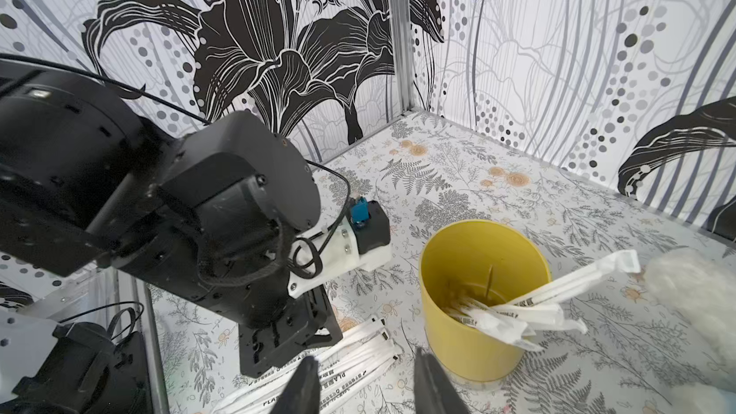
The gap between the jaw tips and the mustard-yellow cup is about 11 in.
